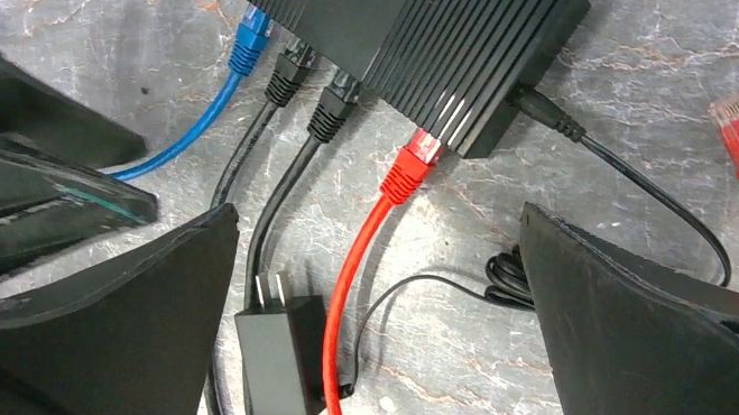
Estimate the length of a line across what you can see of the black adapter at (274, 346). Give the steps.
True size ≈ 3.8 cm
Opposite edges: (240, 346), (320, 347)
Size in pixels = sqrt((320 - 240)^2 + (347 - 346)^2) = 80 px
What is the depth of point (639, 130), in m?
0.163
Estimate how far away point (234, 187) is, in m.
0.253
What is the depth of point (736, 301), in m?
0.075
